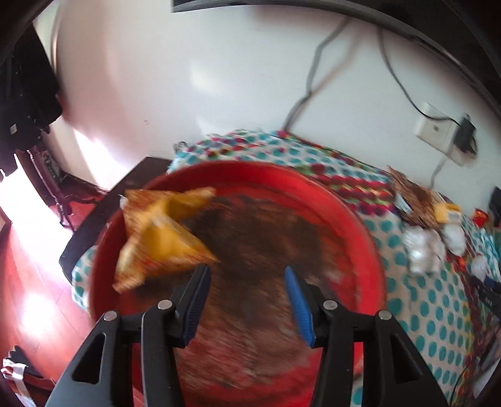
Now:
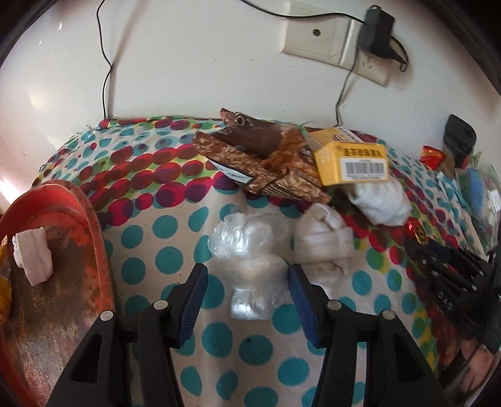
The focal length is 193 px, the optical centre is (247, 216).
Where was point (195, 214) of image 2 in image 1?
[382, 223]
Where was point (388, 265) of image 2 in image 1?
[453, 272]
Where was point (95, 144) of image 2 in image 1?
[283, 149]
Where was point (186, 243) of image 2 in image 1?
[381, 237]
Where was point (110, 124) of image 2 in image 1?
[288, 137]
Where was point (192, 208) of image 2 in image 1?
[378, 219]
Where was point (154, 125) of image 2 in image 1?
[330, 154]
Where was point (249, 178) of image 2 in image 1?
[411, 211]
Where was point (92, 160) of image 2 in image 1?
[288, 162]
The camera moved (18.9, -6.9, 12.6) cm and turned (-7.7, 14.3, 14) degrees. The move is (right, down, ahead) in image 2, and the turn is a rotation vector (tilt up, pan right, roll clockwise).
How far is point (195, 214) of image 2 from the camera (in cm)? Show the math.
Same point in image 1: (382, 223)
Lens distortion: too large to triangulate
Depth by eye ≈ 17.4 cm
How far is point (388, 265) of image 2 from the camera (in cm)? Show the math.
Same point in image 1: (453, 272)
Lens distortion: too large to triangulate
Depth by eye ≈ 15.8 cm
